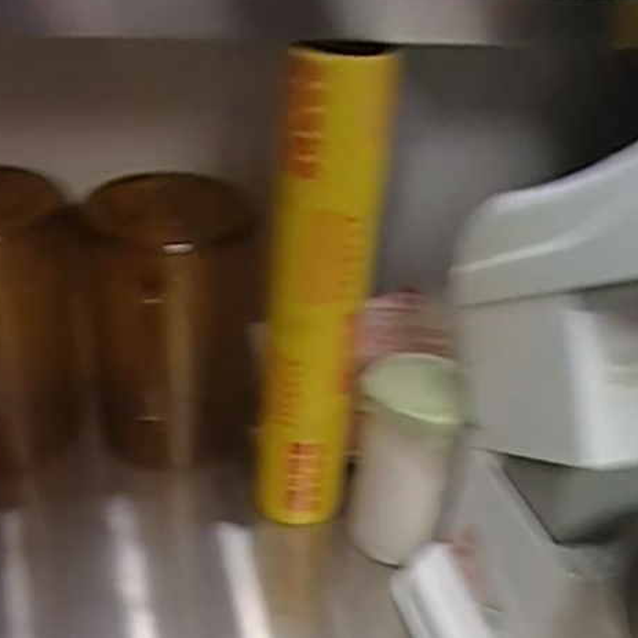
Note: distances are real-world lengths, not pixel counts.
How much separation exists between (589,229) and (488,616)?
359mm

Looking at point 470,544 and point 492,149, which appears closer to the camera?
point 470,544

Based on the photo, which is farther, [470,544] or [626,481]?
[470,544]

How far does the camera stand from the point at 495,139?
925 millimetres

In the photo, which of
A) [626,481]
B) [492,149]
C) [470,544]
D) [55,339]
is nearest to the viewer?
[626,481]

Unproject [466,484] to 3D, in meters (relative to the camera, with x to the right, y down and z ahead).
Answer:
(0.127, 0.142, 0.684)

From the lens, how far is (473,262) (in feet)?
2.074

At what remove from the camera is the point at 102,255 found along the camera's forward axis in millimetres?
698

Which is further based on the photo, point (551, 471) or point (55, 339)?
point (55, 339)

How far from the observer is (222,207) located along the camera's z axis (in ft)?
2.374

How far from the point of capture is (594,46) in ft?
2.867

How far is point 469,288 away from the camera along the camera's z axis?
0.634 meters

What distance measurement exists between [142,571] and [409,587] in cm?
25.9

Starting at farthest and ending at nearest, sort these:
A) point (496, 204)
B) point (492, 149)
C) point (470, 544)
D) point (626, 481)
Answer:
point (492, 149) > point (470, 544) > point (496, 204) > point (626, 481)

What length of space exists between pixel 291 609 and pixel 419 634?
0.125 m

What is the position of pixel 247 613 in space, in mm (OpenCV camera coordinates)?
(-66, 273, 728)

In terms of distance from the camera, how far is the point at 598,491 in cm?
55.3

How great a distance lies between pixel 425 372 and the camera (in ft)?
2.408

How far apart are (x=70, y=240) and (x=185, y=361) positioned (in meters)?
0.175

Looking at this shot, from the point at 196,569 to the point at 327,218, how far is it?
0.372 meters

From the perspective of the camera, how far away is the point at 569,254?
517 mm

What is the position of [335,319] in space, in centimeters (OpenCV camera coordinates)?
(1.4, 0.0, 68.9)

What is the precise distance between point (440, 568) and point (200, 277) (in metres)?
0.354
